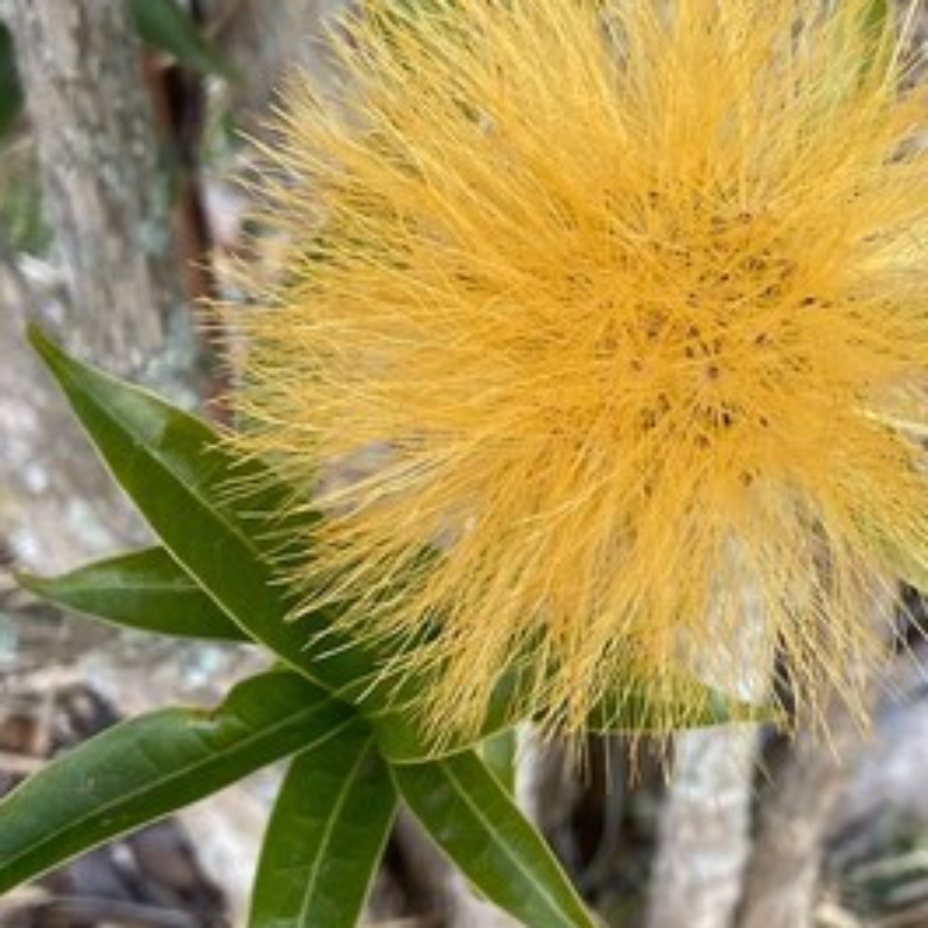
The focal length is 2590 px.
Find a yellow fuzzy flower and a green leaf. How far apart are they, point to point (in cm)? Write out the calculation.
Yellow fuzzy flower: at (646, 313), depth ≈ 30.7 cm
Green leaf: at (232, 537), depth ≈ 33.4 cm
Gap in the image plane ≈ 5.9 cm
Depth gap = 33.4 - 30.7 = 2.7 cm
Distance = sqrt(gap in the image plane^2 + depth gap^2) = sqrt(5.9^2 + 2.7^2) = 6.5 cm
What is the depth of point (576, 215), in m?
0.310
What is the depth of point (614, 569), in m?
0.314
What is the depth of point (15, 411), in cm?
45.0
